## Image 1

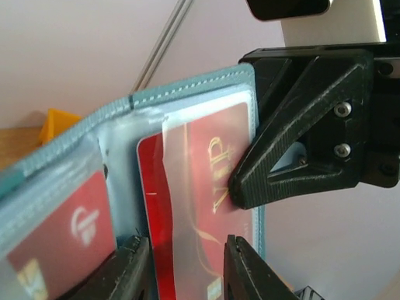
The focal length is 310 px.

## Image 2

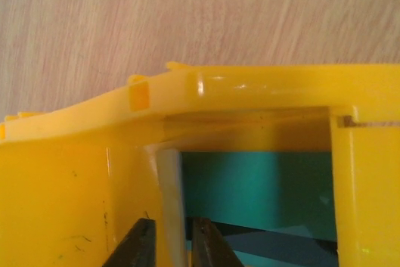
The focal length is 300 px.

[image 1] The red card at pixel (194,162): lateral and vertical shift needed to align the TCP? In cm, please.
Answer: Right 0 centimeters, then up 2 centimeters
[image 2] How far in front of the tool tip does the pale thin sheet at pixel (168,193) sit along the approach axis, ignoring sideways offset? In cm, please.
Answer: About 6 centimeters
